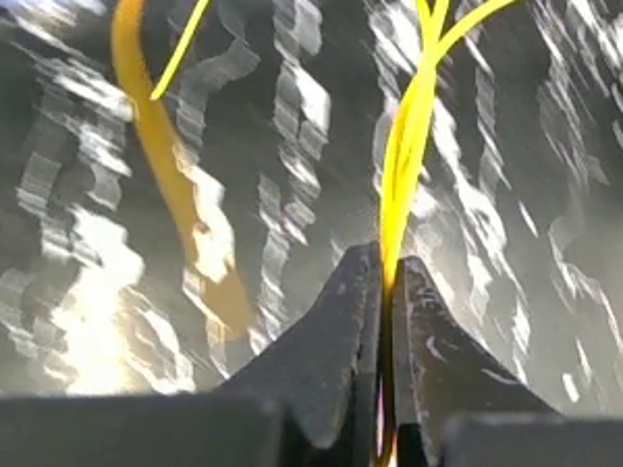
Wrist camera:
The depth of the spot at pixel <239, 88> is 41.9 cm.
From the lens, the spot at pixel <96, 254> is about 41.8 cm away.
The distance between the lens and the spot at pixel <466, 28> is 42.2 cm.
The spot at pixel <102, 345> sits 41.9 cm from the camera.
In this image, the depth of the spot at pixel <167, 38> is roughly 41.6 cm.
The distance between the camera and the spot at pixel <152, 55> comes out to 41.6 cm.
